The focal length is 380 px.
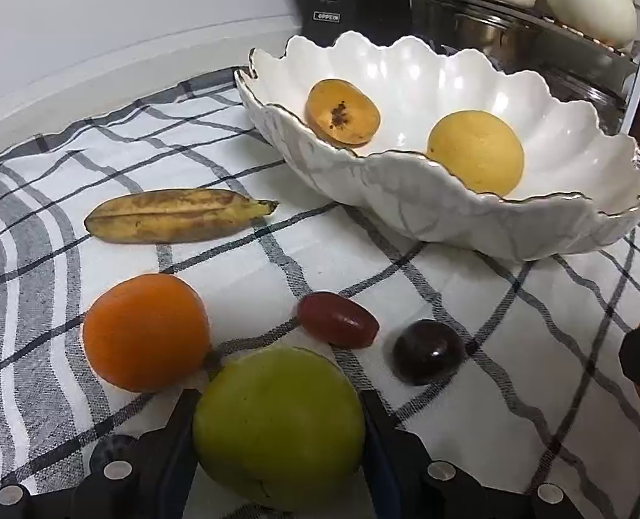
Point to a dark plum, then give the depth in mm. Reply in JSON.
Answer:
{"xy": [428, 350], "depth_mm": 130}

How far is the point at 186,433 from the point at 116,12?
43.4 centimetres

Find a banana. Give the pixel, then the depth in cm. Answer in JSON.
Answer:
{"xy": [174, 214], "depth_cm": 17.8}

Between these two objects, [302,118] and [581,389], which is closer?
[581,389]

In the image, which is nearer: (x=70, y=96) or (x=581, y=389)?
(x=581, y=389)

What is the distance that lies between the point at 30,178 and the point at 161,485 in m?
0.299

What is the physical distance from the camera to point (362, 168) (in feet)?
0.477

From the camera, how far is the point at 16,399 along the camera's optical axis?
0.118 metres

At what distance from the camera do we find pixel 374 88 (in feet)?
1.028

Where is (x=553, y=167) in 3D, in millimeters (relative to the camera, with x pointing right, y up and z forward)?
(191, 80, 264)

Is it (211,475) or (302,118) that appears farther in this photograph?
(302,118)

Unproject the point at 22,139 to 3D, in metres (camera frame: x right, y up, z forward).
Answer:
(-0.301, 0.137, 0.294)

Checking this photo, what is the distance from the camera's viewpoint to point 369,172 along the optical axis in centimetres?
14.3

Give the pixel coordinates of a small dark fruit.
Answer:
(112,451)

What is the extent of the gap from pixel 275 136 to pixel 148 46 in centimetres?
31.7

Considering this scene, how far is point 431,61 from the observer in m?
0.322

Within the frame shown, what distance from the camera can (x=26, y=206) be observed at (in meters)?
0.220

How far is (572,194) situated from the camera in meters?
0.116

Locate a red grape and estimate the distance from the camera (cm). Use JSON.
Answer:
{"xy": [335, 319], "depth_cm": 14.6}

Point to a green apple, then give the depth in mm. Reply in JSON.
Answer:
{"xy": [275, 431], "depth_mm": 83}

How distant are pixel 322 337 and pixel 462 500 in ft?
0.301

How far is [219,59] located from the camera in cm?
42.5
